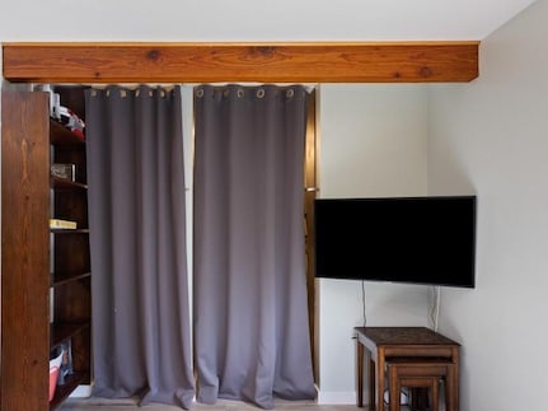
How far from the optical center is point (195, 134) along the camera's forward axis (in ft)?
10.1

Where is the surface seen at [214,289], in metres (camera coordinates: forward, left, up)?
(3.03, 0.44, -0.62)

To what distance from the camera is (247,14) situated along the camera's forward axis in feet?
7.03

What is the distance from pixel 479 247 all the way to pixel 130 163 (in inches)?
91.8

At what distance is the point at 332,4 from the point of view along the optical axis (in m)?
2.10

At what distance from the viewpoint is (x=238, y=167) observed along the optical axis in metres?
3.06

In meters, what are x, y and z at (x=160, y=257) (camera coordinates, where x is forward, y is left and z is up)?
(2.96, 0.82, -0.38)

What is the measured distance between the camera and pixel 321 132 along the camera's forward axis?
313 cm

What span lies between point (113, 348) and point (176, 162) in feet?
4.74

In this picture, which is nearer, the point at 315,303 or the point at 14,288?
the point at 14,288

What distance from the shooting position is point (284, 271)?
309cm

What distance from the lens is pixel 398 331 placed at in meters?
2.97

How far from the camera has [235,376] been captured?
3008mm

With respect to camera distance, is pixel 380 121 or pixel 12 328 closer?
pixel 12 328

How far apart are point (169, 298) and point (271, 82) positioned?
1641 millimetres

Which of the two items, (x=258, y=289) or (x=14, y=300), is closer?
(x=14, y=300)

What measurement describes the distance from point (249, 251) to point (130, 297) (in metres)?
0.94

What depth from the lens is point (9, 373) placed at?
7.20 ft

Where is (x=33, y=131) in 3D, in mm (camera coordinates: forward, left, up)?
(2278, 1371, 422)

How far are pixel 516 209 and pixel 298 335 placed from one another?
62.4 inches

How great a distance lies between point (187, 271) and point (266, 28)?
169 cm
